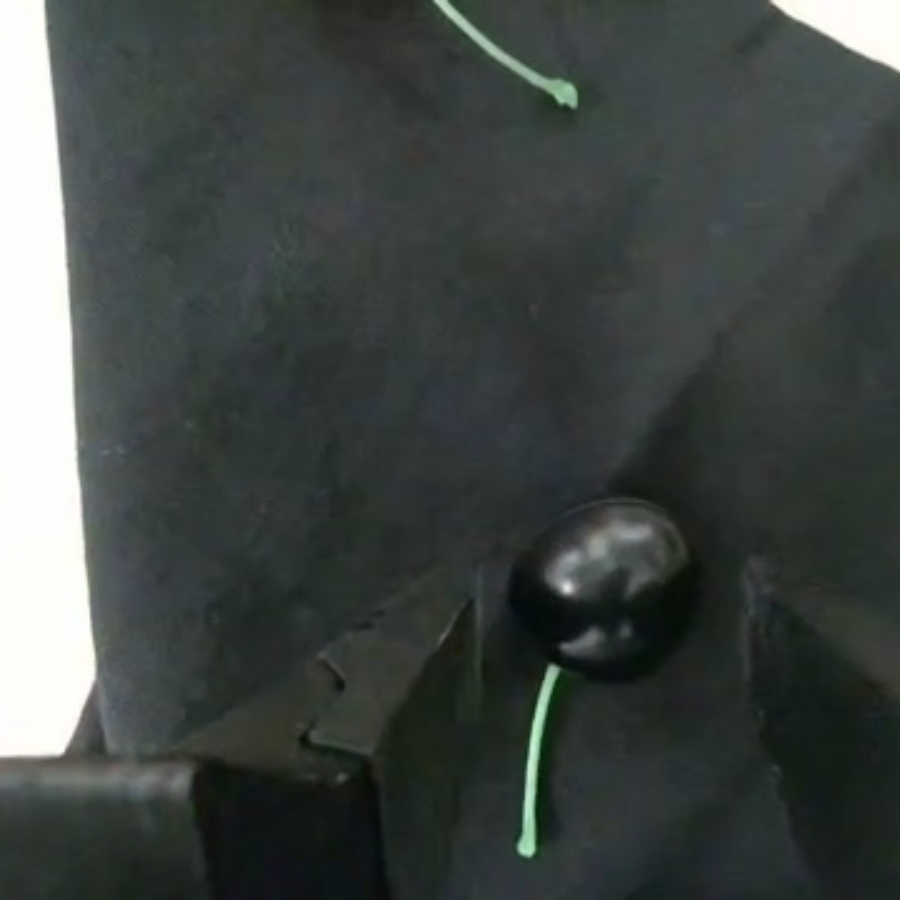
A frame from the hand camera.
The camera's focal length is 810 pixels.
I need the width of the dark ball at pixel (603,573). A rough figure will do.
23 millimetres
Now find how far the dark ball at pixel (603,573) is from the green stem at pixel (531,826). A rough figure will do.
44 millimetres
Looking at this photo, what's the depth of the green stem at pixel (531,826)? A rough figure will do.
120 millimetres
